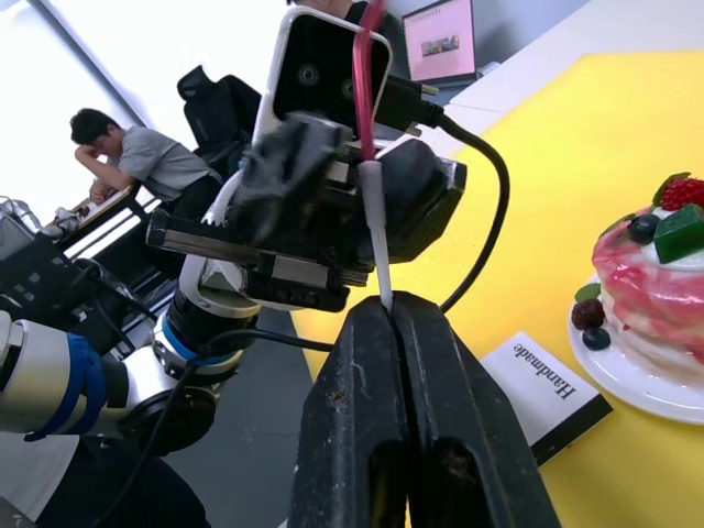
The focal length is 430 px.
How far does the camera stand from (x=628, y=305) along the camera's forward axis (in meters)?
0.201

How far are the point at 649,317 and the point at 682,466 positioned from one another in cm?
7.0

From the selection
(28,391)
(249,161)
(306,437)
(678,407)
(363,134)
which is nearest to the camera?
(306,437)

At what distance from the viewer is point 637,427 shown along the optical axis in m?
0.215

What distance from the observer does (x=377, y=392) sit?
0.062 meters

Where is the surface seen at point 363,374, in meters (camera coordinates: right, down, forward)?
(0.001, 0.017, 0.064)

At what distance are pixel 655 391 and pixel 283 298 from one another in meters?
0.188

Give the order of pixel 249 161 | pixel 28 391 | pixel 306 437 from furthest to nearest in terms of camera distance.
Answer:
pixel 28 391, pixel 249 161, pixel 306 437

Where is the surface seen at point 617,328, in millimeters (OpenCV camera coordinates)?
(137, 34, 222)

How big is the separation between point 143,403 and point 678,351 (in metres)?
0.324

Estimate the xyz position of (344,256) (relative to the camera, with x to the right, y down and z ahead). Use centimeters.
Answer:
(-0.3, -0.2, 15.3)

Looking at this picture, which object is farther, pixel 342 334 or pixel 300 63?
pixel 300 63

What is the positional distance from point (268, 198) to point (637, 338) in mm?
193

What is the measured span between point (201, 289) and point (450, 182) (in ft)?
0.703

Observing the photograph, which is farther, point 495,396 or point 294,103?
point 294,103

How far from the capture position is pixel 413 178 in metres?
0.109

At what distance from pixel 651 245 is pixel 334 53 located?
0.163 metres

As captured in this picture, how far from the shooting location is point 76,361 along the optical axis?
27.8 centimetres

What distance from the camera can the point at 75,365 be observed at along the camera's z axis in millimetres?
276

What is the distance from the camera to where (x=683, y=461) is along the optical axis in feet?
0.642

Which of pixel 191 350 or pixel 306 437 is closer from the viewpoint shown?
pixel 306 437

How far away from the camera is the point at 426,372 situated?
0.215ft

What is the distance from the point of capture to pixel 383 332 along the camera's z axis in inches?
2.91
